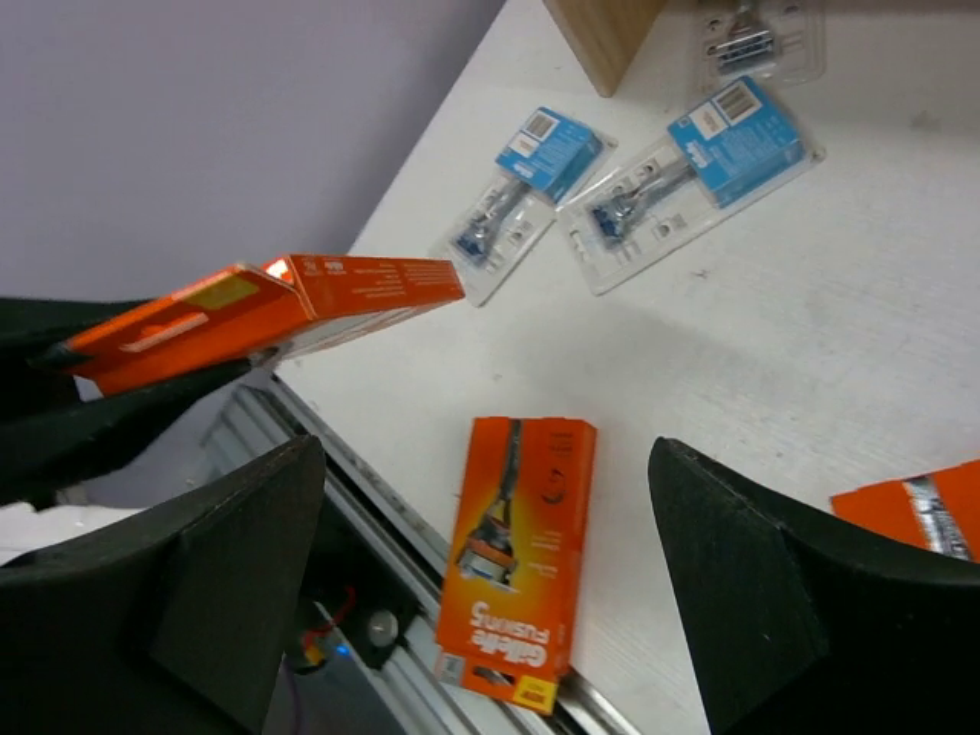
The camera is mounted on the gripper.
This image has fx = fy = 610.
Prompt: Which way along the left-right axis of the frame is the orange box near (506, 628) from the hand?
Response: right

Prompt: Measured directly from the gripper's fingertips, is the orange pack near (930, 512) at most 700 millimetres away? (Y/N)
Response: Y

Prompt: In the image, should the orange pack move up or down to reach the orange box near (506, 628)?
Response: down

